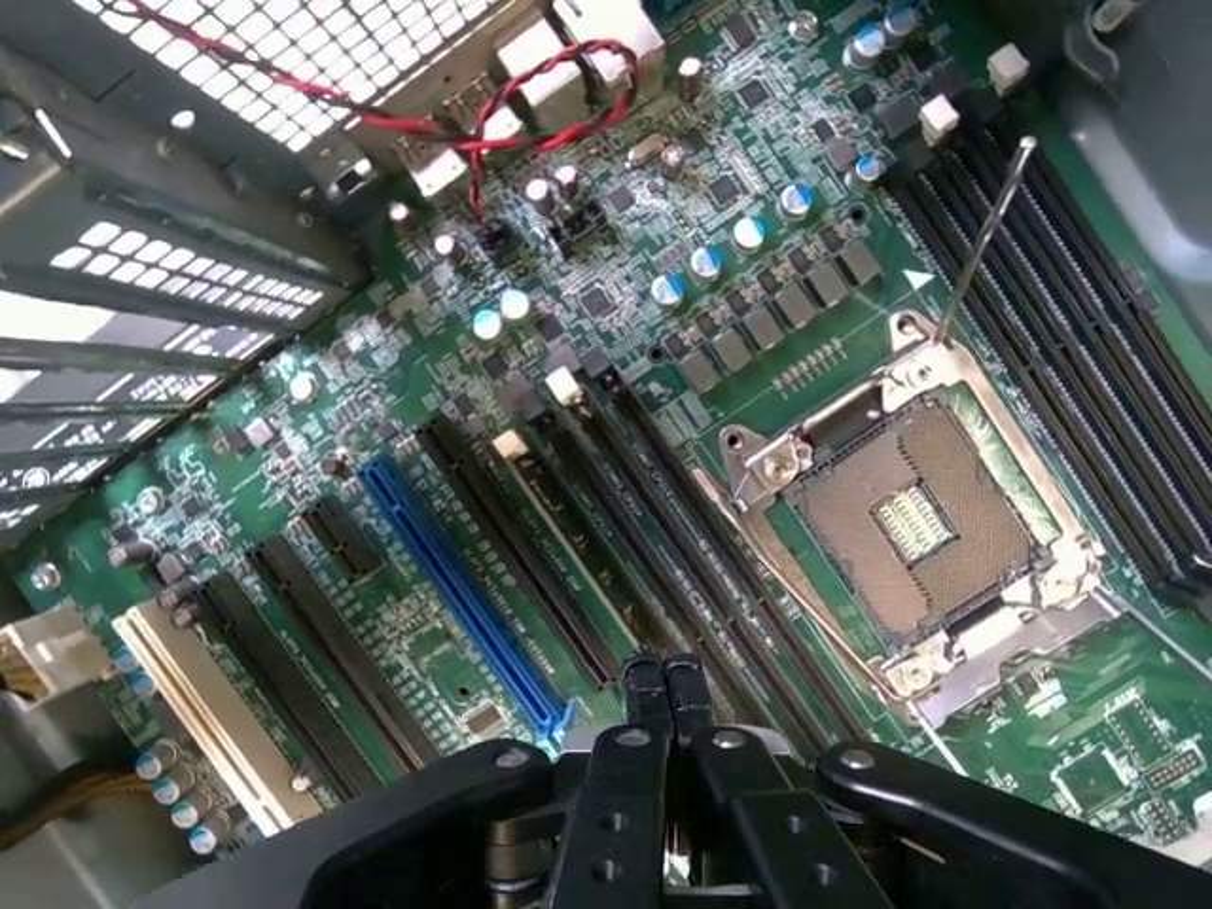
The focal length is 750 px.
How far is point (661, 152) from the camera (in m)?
0.193
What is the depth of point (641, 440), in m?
0.205
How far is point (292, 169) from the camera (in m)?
0.177
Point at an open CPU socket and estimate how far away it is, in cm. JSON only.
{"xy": [919, 523], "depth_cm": 20.8}
